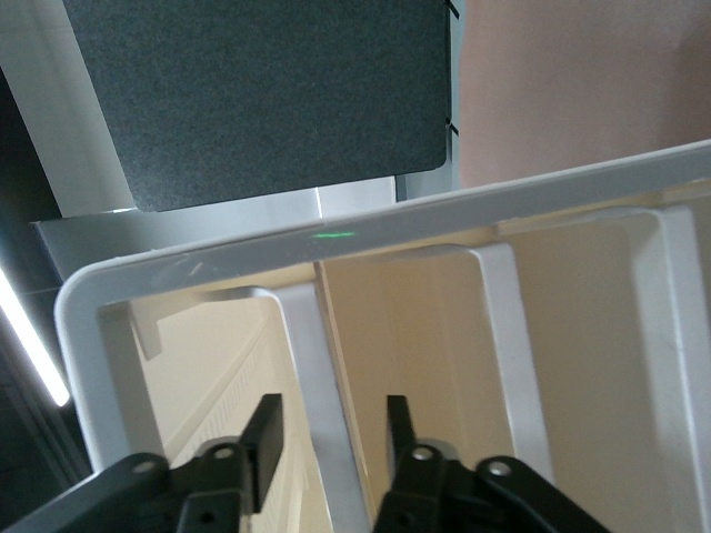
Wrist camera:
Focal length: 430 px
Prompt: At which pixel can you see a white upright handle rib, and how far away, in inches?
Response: 323,412, 5.2 inches

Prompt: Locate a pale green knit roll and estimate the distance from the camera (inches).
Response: I can't answer that: there isn't a pale green knit roll in the photo.

